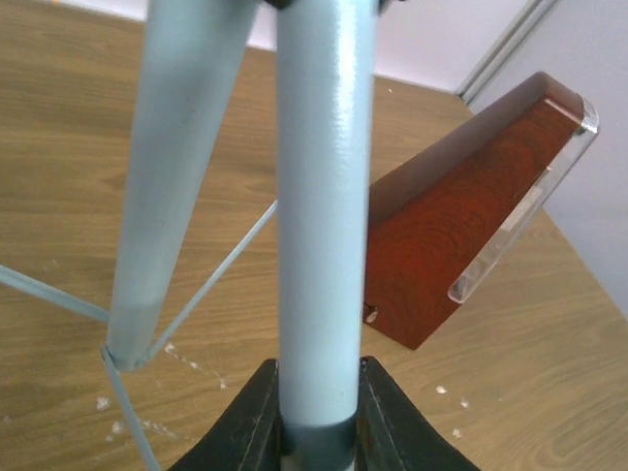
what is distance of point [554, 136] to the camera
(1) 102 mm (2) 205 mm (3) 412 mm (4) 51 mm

2

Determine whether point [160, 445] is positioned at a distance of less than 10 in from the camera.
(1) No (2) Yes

2

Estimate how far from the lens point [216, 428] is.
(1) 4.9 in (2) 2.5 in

2

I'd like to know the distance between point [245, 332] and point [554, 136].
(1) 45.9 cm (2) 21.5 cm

2

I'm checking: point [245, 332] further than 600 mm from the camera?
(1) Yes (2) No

2

